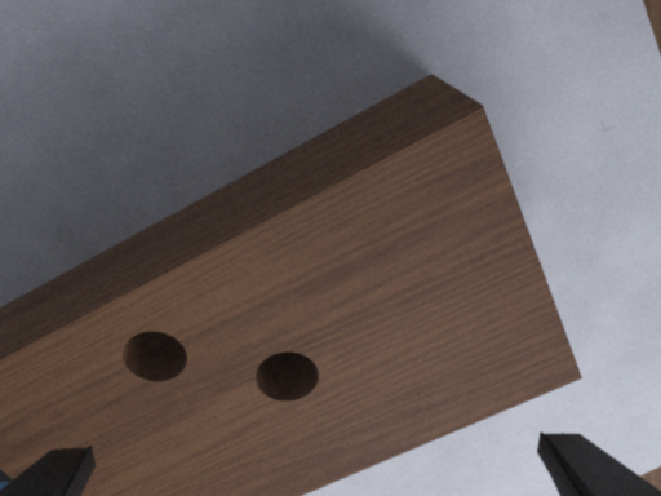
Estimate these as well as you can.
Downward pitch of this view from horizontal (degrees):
63°
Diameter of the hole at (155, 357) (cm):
2 cm
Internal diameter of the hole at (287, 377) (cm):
2 cm
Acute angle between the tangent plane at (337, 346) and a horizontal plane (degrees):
0°
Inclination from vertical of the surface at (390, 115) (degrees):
0°
